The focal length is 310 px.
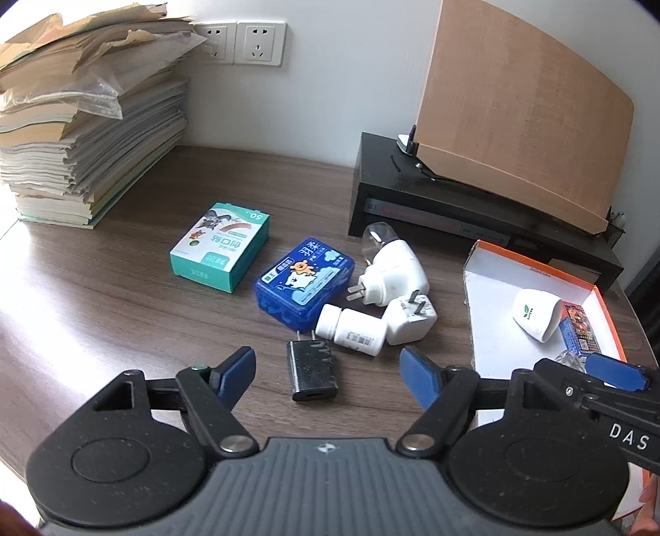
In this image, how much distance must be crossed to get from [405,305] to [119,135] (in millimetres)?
420

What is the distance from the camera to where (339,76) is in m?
0.423

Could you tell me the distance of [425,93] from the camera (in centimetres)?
32.4

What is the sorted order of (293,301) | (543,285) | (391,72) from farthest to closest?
(391,72), (543,285), (293,301)

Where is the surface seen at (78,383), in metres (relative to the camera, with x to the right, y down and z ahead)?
(-0.216, 0.089, 0.190)

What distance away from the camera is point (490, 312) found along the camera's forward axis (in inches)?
12.77

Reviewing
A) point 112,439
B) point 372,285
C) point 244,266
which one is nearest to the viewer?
point 112,439

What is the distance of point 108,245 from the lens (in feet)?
1.003

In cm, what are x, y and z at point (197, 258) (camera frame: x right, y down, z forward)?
(-12.4, -2.2, 27.3)

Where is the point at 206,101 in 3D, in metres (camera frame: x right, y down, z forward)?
(-0.223, -0.332, 0.463)

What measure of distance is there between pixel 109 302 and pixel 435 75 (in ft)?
1.509

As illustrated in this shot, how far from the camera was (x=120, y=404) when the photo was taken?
0.075 m

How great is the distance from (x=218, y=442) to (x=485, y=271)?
1.252 ft

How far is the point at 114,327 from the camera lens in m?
0.238

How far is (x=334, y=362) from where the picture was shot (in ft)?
0.844

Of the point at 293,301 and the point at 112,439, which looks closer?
the point at 112,439

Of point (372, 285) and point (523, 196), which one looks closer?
point (372, 285)

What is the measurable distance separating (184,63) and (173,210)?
0.992 ft

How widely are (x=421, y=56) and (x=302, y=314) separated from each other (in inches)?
17.43

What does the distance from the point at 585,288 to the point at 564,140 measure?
0.222m

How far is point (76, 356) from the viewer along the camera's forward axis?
0.677 feet

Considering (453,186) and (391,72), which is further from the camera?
(391,72)

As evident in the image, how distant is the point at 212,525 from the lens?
0.036m
